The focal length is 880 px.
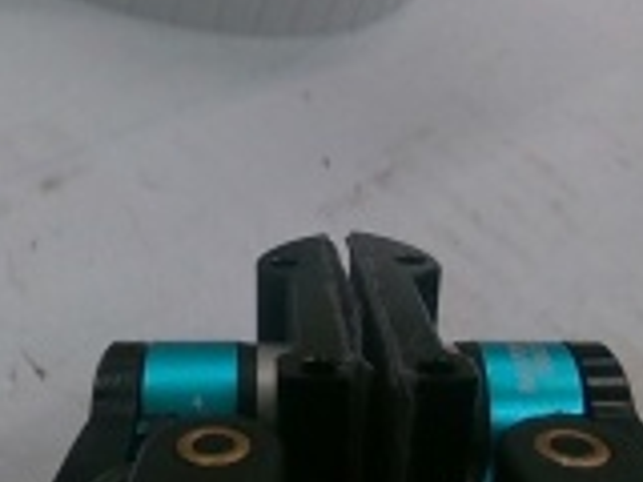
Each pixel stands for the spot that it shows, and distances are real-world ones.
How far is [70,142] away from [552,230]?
113 mm

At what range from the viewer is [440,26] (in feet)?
0.83

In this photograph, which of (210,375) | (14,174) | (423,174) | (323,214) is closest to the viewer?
(210,375)

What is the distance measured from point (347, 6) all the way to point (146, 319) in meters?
0.11

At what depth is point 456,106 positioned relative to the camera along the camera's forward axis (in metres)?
0.23

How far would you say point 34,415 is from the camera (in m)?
0.13

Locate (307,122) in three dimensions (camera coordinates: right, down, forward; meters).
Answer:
(-0.004, -0.027, 0.204)

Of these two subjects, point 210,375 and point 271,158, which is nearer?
point 210,375

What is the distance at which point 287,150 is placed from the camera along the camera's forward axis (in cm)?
19.5

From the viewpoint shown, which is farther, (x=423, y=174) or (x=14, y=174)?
(x=423, y=174)

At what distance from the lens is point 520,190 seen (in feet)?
0.71

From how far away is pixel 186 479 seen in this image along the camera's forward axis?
6.9 centimetres

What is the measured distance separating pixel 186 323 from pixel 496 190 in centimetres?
9.2

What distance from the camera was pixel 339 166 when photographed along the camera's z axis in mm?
199

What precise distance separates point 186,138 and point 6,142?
38 mm

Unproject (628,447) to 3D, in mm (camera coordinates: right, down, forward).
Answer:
(26, 18, 75)

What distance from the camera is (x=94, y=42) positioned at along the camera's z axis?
0.20m

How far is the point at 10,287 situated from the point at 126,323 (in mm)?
21

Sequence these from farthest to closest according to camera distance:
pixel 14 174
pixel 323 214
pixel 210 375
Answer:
pixel 323 214, pixel 14 174, pixel 210 375

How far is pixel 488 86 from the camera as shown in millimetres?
242

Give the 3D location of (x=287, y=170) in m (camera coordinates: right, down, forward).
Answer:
(-0.008, -0.015, 0.192)
